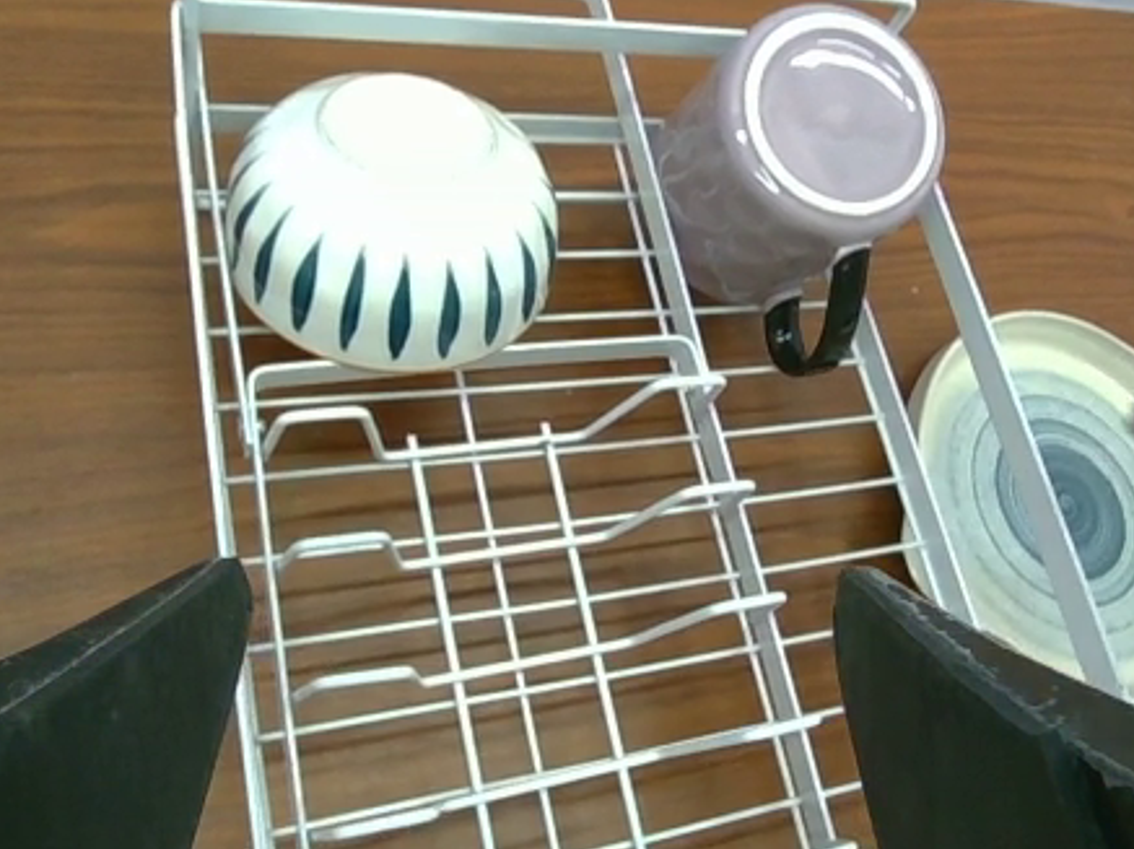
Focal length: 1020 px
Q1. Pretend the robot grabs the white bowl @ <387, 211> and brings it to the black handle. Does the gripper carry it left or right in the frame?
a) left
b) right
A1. b) right

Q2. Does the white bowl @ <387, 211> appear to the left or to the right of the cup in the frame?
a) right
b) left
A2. b) left

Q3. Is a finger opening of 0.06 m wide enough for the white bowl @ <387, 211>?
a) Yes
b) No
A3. b) No

